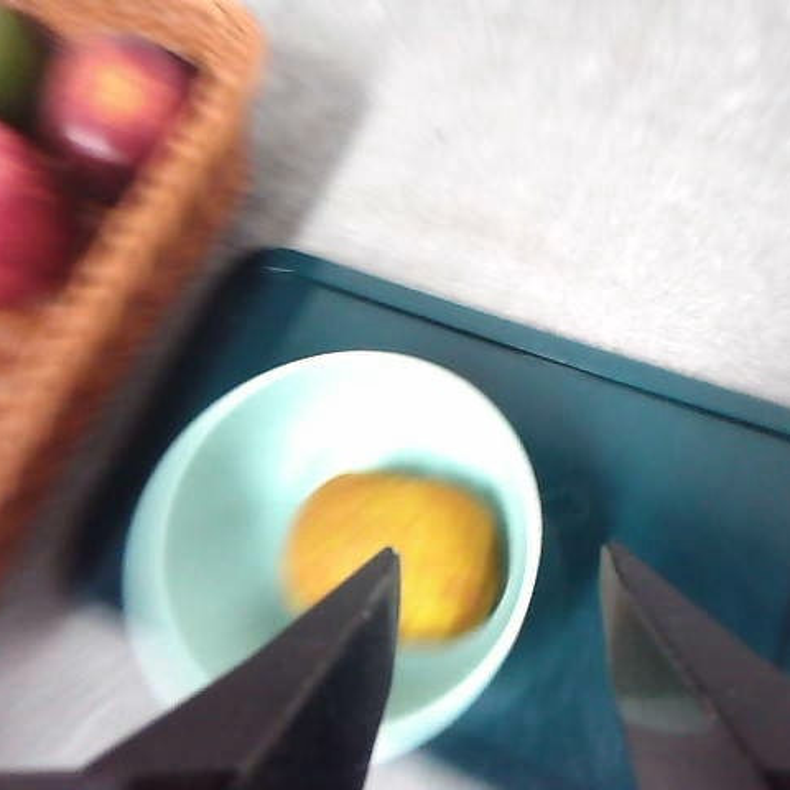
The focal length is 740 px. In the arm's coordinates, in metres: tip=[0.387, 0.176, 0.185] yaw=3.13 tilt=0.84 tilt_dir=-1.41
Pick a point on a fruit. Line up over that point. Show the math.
Fruit: pixel (17, 221)
Where the gripper would land: (572, 669)
Gap right in the picture: about -0.193 m
Gap up in the picture: about 0.148 m
Picture right, in the arm's axes = (cos(yaw), sin(yaw)) = (cos(3.13), sin(3.13)) = (-1.000, 0.012)
Picture up, in the arm's axes = (-sin(yaw), cos(yaw)) = (-0.012, -1.000)
Move = gap right * picture right + gap up * picture up = -0.193 * (-1.000, 0.012) + 0.148 * (-0.012, -1.000) = (0.191, -0.150) m
Target = tip + move = (0.387, 0.176) + (0.191, -0.150) = (0.578, 0.026) m
Length of the move = sqrt(0.191^2 + (-0.150)^2) = 0.243 m
Lined up before the move (within 0.02 m)? 0.243 >= 0.02, so no
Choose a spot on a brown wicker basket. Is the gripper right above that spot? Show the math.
Brown wicker basket: pixel (40, 366)
Where the gripper would land: (572, 669)
Gap right in the picture: about -0.173 m
Gap up in the picture: about 0.091 m
Picture right, in the arm's axes = (cos(yaw), sin(yaw)) = (cos(3.13), sin(3.13)) = (-1.000, 0.012)
Picture up, in the arm's axes = (-sin(yaw), cos(yaw)) = (-0.012, -1.000)
Move = gap right * picture right + gap up * picture up = -0.173 * (-1.000, 0.012) + 0.091 * (-0.012, -1.000) = (0.172, -0.093) m
Target = tip + move = (0.387, 0.176) + (0.172, -0.093) = (0.559, 0.083) m
Length of the move = sqrt(0.172^2 + (-0.093)^2) = 0.196 m
Lined up (within 0.02 m)? 0.196 >= 0.02, so no
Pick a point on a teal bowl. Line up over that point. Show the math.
Teal bowl: pixel (316, 418)
Where the gripper would land: (572, 669)
Gap right in the picture: about -0.086 m
Gap up in the picture: about 0.080 m
Picture right, in the arm's axes = (cos(yaw), sin(yaw)) = (cos(3.13), sin(3.13)) = (-1.000, 0.012)
Picture up, in the arm's axes = (-sin(yaw), cos(yaw)) = (-0.012, -1.000)
Move = gap right * picture right + gap up * picture up = -0.086 * (-1.000, 0.012) + 0.080 * (-0.012, -1.000) = (0.085, -0.081) m
Target = tip + move = (0.387, 0.176) + (0.085, -0.081) = (0.472, 0.095) m
Length of the move = sqrt(0.085^2 + (-0.081)^2) = 0.117 m
Lined up before the move (within 0.02 m)? 0.117 >= 0.02, so no
